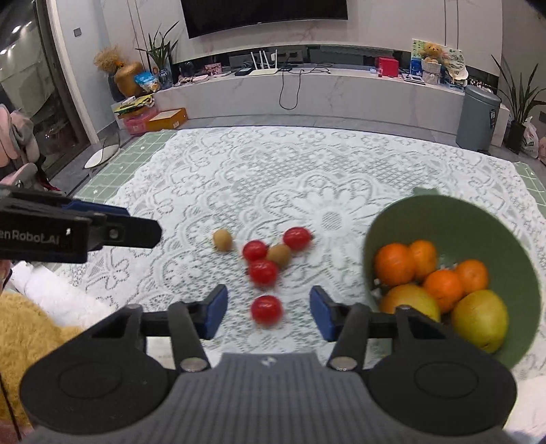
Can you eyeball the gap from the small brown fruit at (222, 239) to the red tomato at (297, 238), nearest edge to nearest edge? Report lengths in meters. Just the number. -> 0.07
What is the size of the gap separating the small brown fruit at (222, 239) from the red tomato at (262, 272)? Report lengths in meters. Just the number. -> 0.05
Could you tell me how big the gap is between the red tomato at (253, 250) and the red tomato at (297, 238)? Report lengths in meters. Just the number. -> 0.02
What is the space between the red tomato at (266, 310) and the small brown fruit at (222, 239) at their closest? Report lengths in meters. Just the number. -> 0.09
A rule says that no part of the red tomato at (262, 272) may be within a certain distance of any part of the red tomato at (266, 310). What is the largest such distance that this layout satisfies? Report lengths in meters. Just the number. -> 0.02
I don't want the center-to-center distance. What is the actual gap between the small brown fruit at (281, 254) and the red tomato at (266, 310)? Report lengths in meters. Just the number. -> 0.05
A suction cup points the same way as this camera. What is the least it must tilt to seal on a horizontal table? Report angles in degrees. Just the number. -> 47
